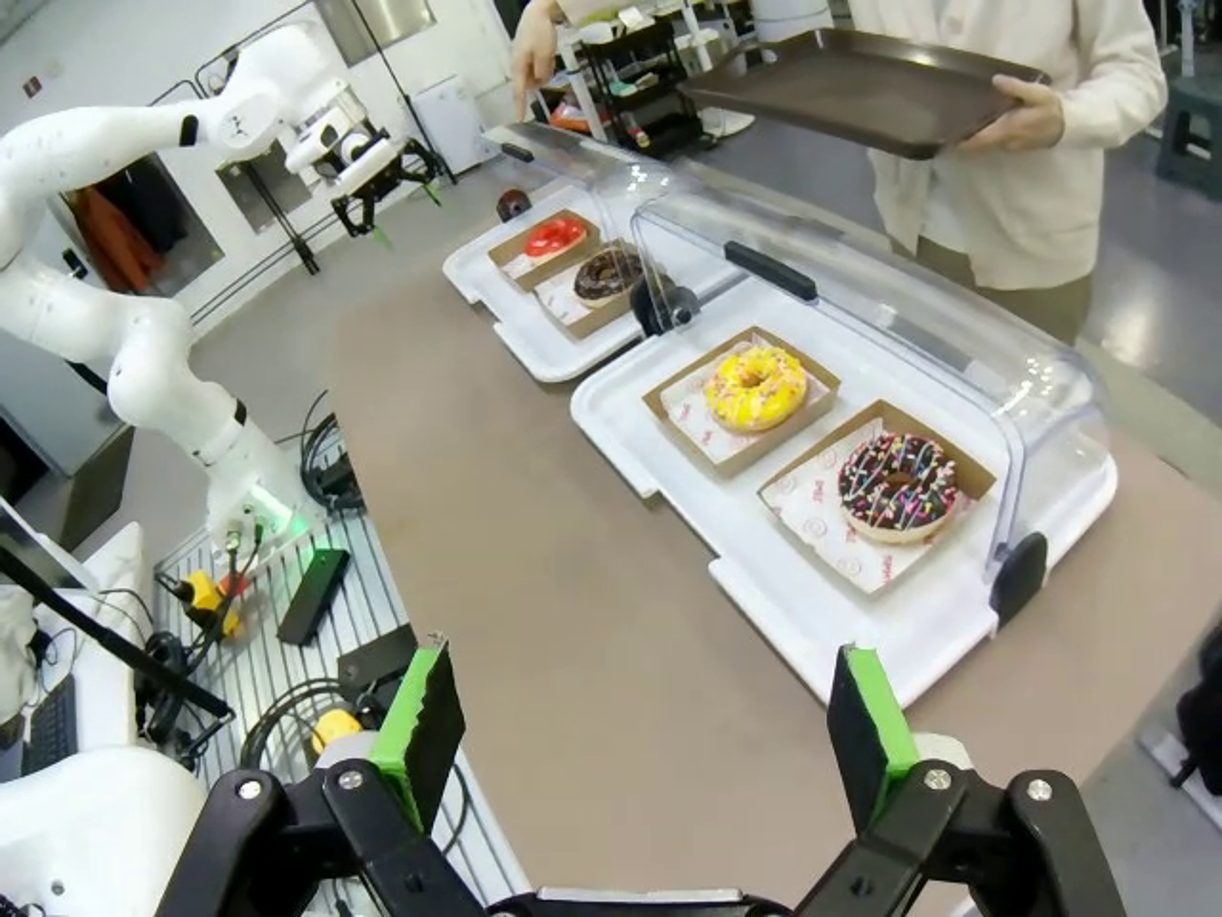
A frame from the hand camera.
> Turn this picture upside down. Is the sprinkled donut at pixel column 898, row 478 then on the left or right of the chocolate donut at pixel column 600, row 277?
left
> If this photo were flipped left-to-right, on which side would the sprinkled donut at pixel column 898, row 478 appear, left or right?
left
> Suppose both were swapped for identical balls at the same spots. Which ball would appear larger, the chocolate donut at pixel column 600, row 277 or the sprinkled donut at pixel column 898, row 478?
the sprinkled donut
